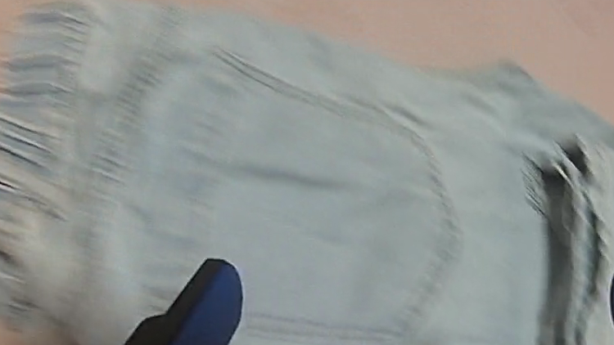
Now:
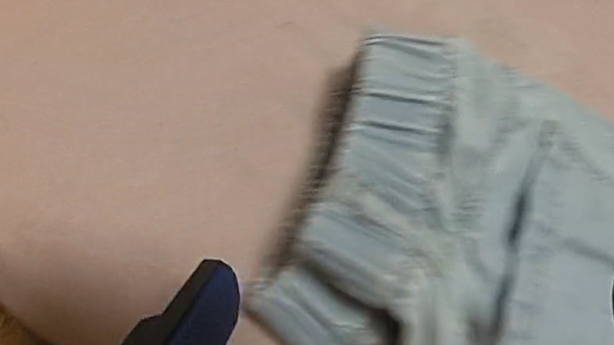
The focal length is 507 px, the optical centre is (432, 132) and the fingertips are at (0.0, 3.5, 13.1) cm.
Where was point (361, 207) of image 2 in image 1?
out of view
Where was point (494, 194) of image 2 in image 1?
[147, 134]
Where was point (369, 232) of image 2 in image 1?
out of view
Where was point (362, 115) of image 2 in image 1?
out of view
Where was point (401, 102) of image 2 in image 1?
[30, 65]
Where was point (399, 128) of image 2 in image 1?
[26, 89]
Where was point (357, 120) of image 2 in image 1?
out of view
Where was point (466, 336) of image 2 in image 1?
[114, 280]
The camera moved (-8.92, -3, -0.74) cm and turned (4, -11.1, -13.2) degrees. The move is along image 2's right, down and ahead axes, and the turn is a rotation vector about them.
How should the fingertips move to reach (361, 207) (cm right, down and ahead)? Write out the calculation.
Same point in image 1: out of view, so can't triangulate
Depth ≈ 14.2 cm
Right of the camera = (x − centre x) × depth / focal length = (361 − 432) × 14.2 / 507 = -2.0 cm
Down from the camera = (y − centre y) × depth / focal length = (207 − 132) × 14.2 / 507 = 2.1 cm
From the fingertips = (right, down, depth) − fingertips = (-2.0, 2.1, 14.2) − (0.0, 3.5, 13.1) = (-2.0, -1.4, 1.1) cm
Would the fingertips close on that exact spot? maybe
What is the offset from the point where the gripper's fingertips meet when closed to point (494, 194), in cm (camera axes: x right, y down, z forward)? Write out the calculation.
Same point in image 1: (147, 134)
Lens distortion: too large to triangulate
Depth ≈ 17.8 cm
Right of the camera = (x − centre x) × depth / focal length = (494 − 432) × 17.8 / 507 = 2.2 cm
Down from the camera = (y − centre y) × depth / focal length = (194 − 132) × 17.8 / 507 = 2.2 cm
From the fingertips = (right, down, depth) − fingertips = (2.2, 2.2, 17.8) − (0.0, 3.5, 13.1) = (2.2, -1.3, 4.7) cm
Would the fingertips close on that exact spot? no
